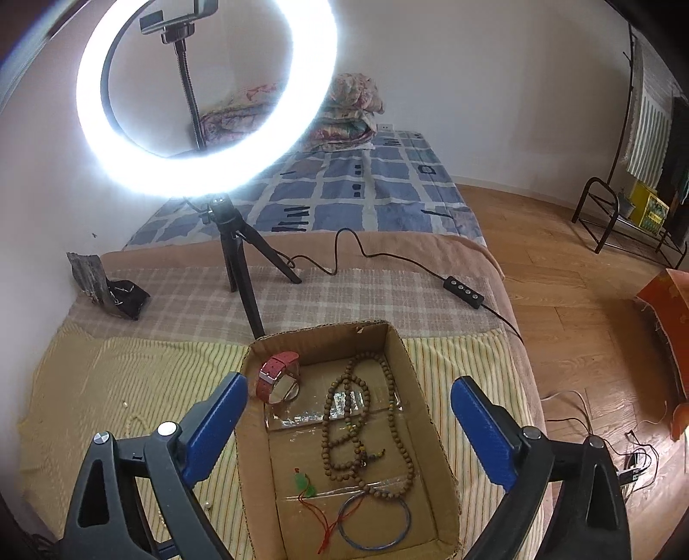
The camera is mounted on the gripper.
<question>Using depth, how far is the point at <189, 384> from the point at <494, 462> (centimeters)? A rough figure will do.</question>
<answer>approximately 36 centimetres</answer>
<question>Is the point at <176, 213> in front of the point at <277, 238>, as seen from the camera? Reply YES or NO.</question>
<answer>NO</answer>
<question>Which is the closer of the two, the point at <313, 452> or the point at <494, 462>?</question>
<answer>the point at <494, 462></answer>
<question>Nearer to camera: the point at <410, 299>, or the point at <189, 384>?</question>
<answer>the point at <189, 384></answer>
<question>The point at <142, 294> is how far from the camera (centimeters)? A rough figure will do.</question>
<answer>approximately 40 centimetres</answer>
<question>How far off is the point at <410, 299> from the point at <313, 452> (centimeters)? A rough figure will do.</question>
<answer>approximately 26 centimetres</answer>
